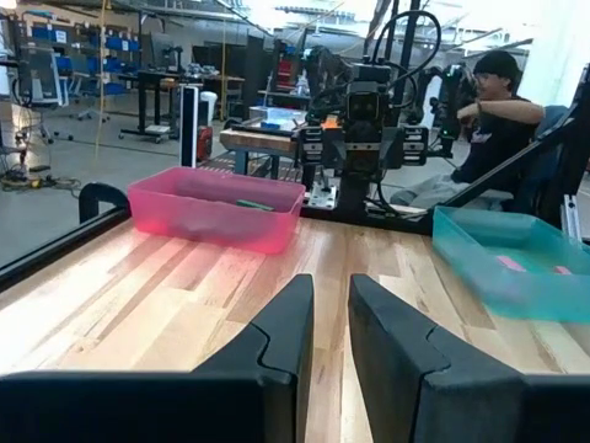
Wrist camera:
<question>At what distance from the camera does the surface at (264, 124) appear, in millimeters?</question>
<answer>The depth is 2057 millimeters.</answer>
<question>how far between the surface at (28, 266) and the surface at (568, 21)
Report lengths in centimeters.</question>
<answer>My estimate is 439.2 centimeters.</answer>
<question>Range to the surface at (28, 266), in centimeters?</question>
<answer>It's 47.6 centimeters away.</answer>
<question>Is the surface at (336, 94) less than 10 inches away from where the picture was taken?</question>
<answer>No.</answer>
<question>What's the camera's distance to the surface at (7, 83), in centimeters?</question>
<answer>It's about 404.9 centimeters away.</answer>
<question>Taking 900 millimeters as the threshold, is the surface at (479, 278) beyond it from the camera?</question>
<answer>No.</answer>
